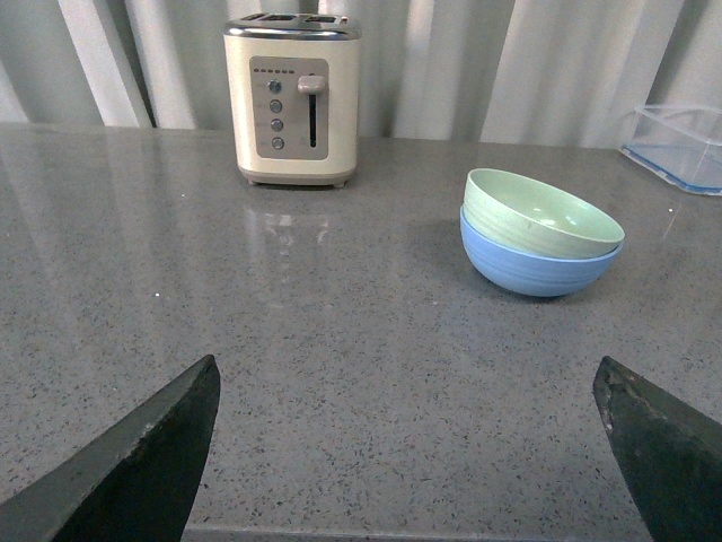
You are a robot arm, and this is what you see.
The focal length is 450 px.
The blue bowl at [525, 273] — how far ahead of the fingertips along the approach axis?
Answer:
Around 22.7 centimeters forward.
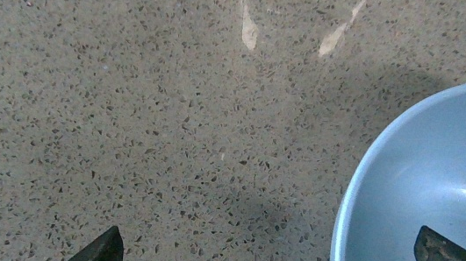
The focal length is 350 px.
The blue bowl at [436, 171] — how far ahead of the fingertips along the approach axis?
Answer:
Around 5.5 centimeters forward.
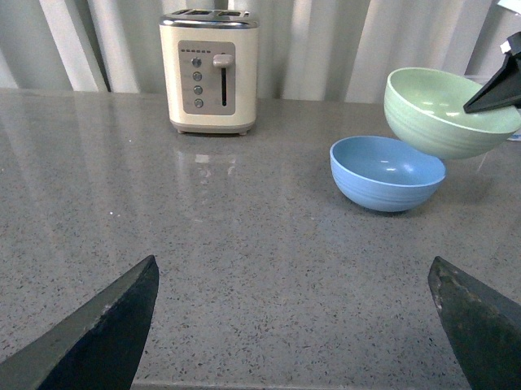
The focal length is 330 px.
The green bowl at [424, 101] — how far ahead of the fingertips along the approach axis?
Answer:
Around 32.1 centimeters forward.
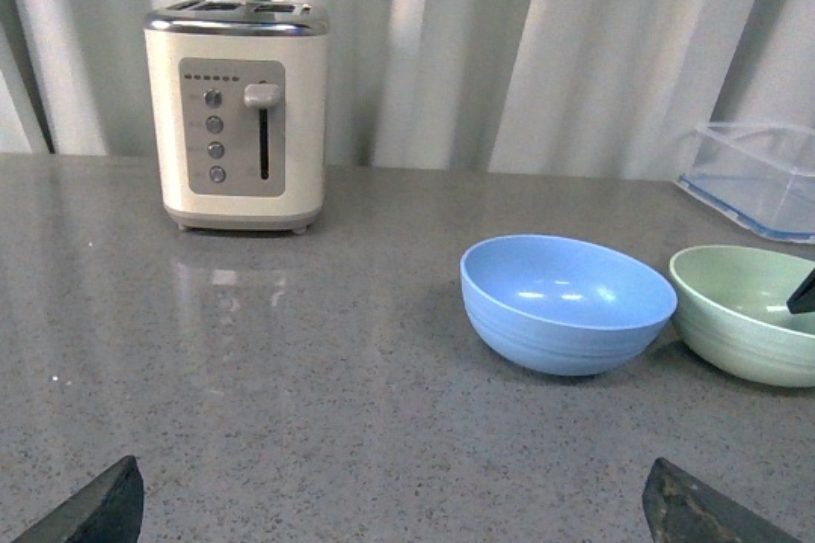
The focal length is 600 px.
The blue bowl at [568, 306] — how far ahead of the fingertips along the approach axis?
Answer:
Around 31.4 centimeters forward.
